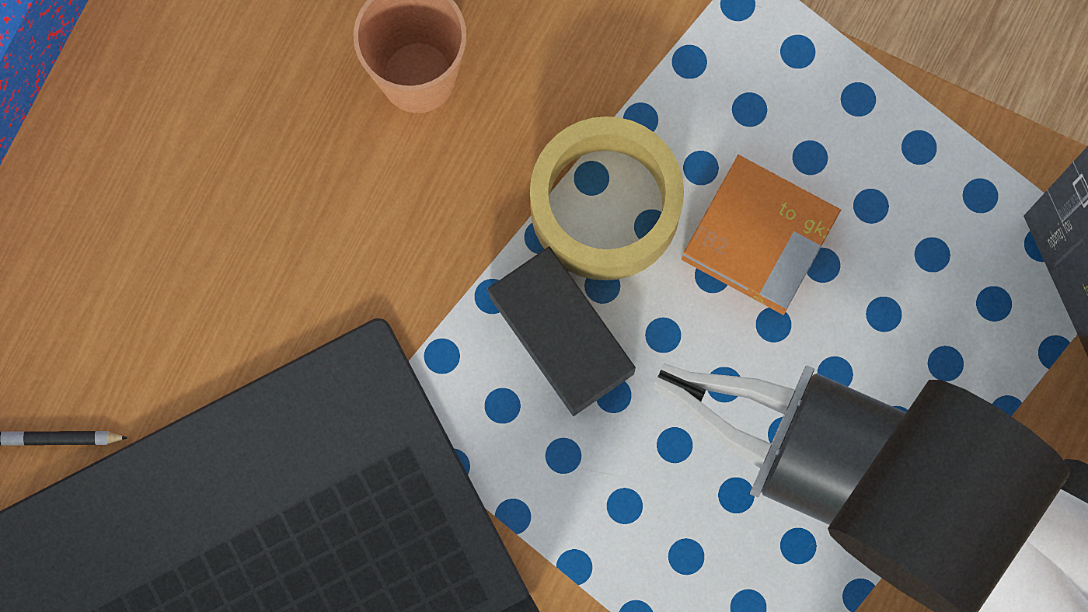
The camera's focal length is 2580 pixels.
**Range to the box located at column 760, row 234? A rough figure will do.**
168 centimetres

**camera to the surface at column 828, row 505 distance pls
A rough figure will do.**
153 centimetres

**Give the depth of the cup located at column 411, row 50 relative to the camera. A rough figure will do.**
173 centimetres

